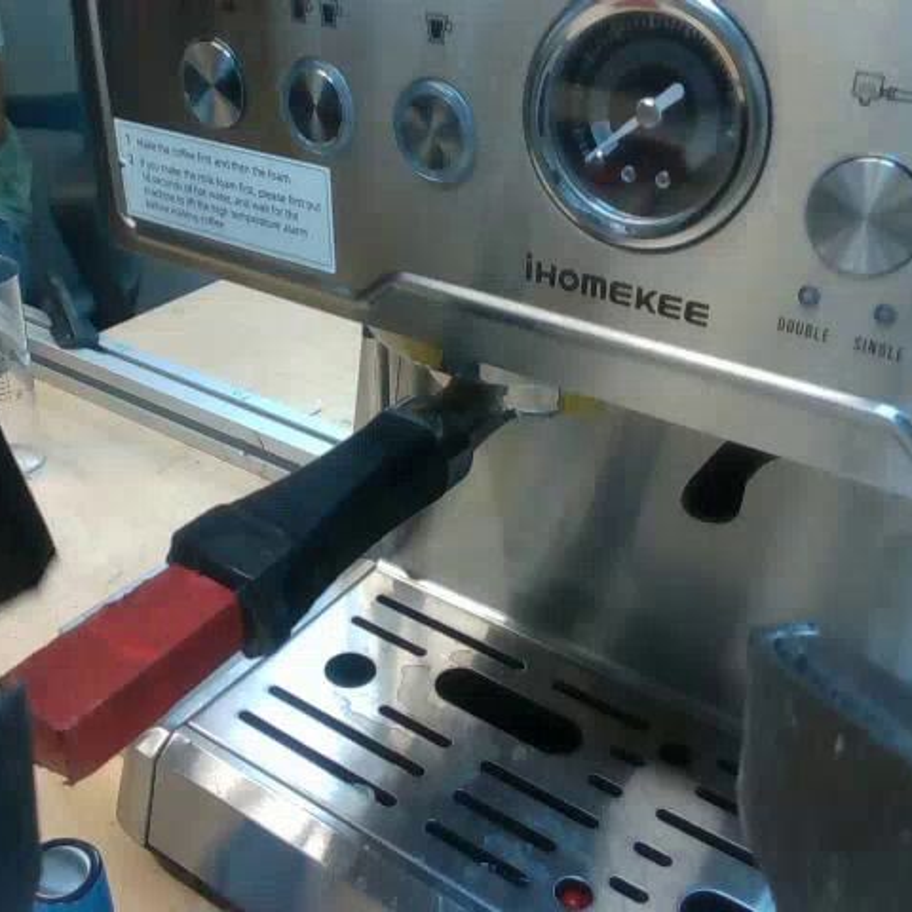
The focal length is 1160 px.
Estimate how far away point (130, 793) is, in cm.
40.3
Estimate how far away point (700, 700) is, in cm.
40.0
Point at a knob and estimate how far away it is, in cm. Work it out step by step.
Position in the image: (867, 213)
Endpoints: (869, 156), (869, 278)
Apparent size = 278 - 156 = 122 px
Physical size ≈ 2.0 cm
Distance from the camera = focal length × physical size / apparent size = 1160 × 2.0 / 122 = 19.0 cm
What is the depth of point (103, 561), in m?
0.573
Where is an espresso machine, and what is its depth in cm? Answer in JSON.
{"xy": [468, 209], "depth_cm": 23.9}
